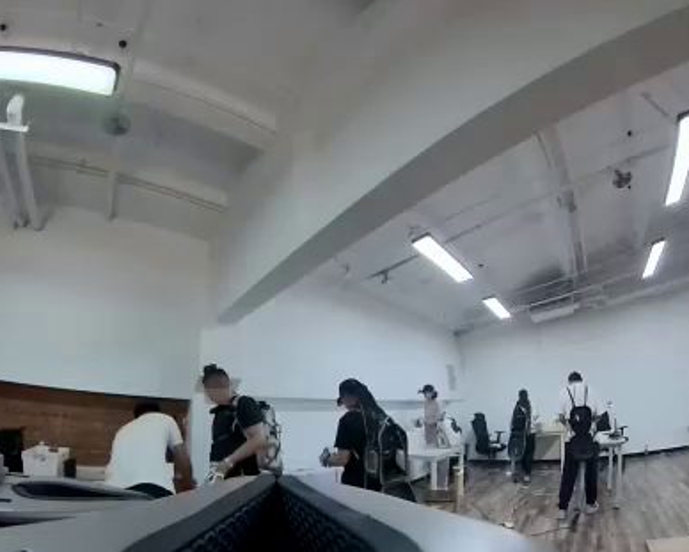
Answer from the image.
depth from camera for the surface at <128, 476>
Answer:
0.702 m
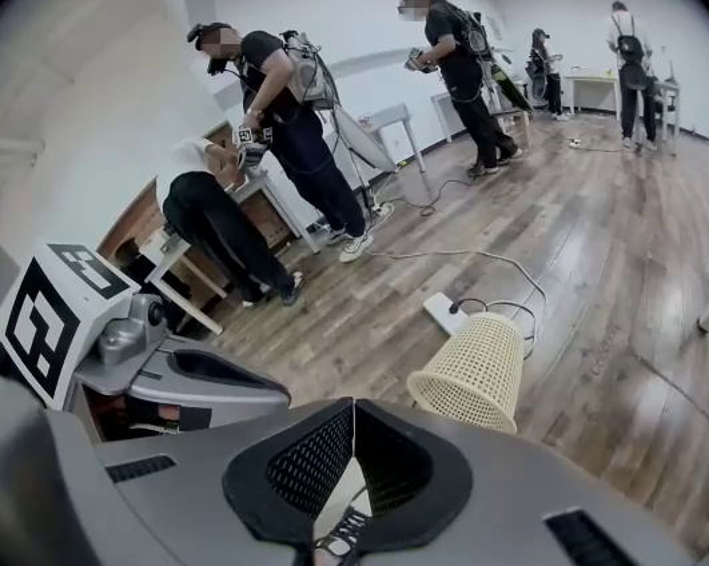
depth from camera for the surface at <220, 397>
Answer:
0.095 m
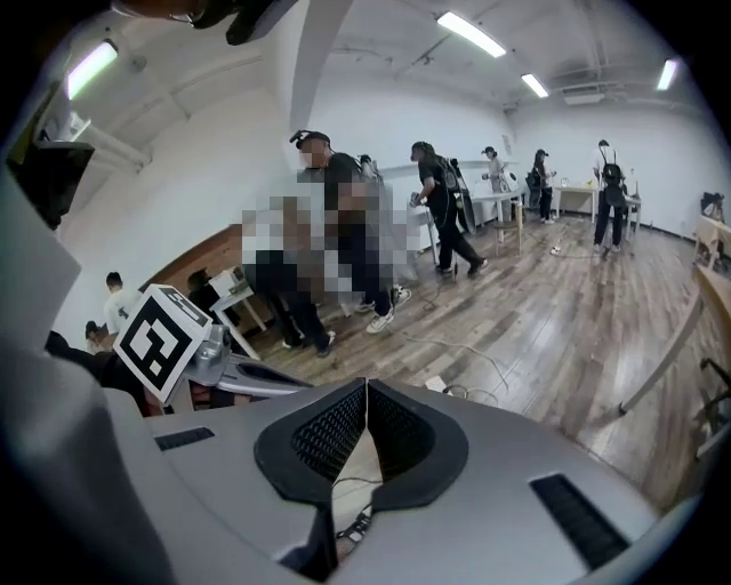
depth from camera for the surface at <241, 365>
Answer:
0.153 m
